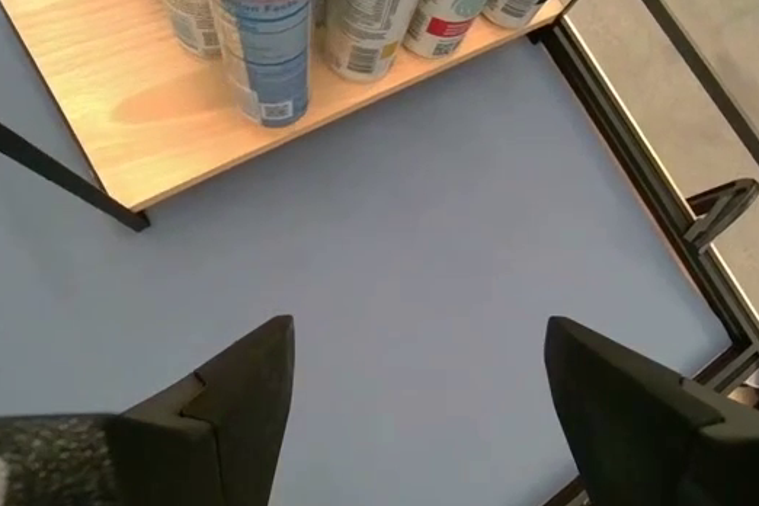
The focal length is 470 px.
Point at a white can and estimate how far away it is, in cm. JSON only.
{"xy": [368, 16], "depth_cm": 28.0}
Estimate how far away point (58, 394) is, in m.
0.314
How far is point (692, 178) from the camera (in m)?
1.407
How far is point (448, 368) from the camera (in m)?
0.381
